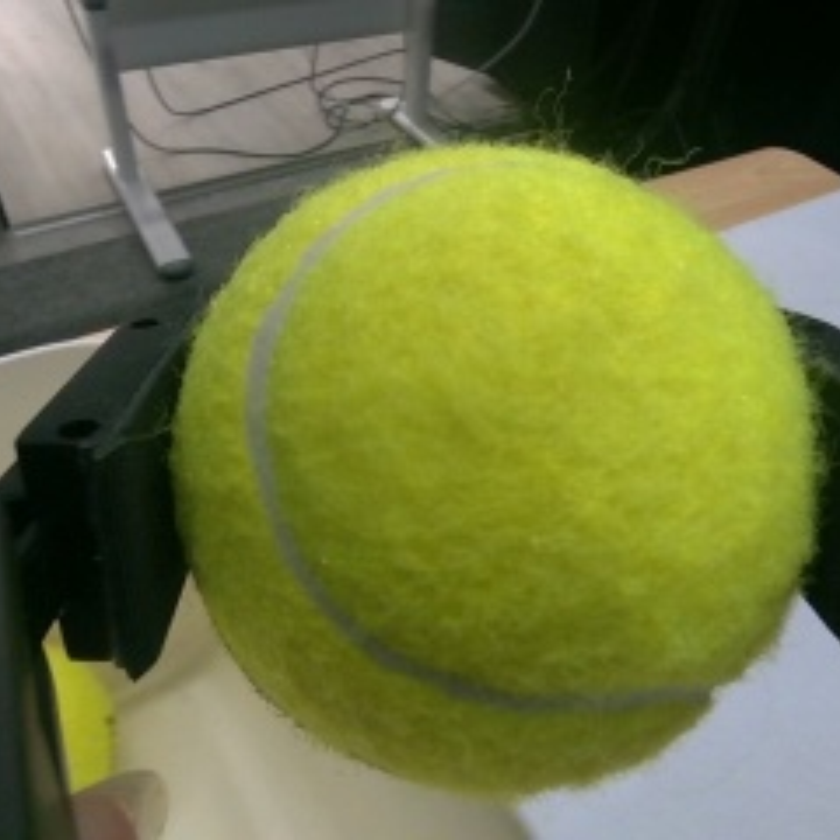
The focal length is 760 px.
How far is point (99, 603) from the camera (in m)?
0.076
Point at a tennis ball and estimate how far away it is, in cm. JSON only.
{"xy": [495, 439], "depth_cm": 5.0}
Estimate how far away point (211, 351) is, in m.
0.062
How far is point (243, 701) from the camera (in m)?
0.268
